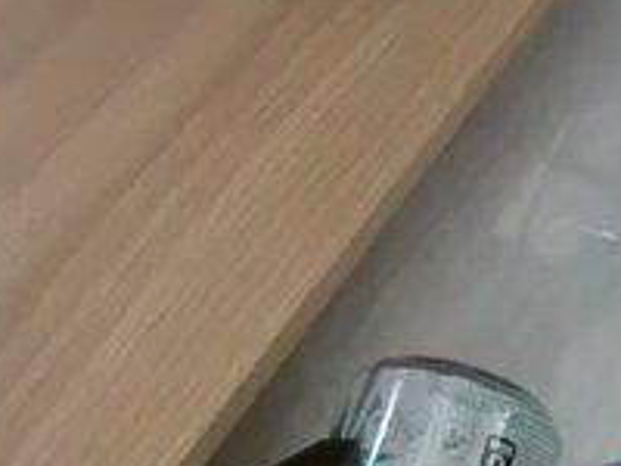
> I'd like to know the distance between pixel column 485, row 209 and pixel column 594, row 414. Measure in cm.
approx 7.8cm
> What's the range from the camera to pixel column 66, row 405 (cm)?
25.2cm from the camera.
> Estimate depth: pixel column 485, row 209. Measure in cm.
The camera is 32.2cm from pixel column 485, row 209.
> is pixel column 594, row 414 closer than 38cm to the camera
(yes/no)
Yes
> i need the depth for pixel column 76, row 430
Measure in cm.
It's about 24.8cm away.
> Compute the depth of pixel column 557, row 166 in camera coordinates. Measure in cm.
32.7cm.
